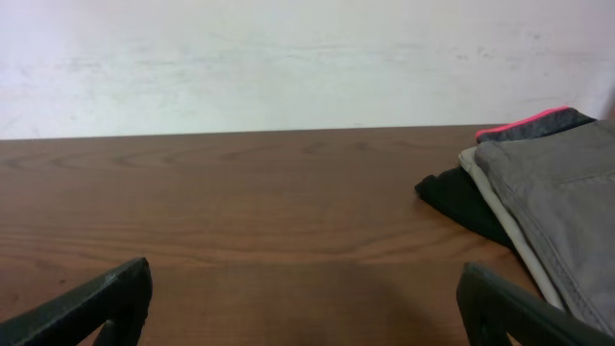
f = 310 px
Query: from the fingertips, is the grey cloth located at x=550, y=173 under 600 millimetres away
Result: Yes.
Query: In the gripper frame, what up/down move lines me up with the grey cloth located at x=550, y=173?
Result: Down: 93 millimetres.
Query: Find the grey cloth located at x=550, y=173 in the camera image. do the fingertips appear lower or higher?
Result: Lower.
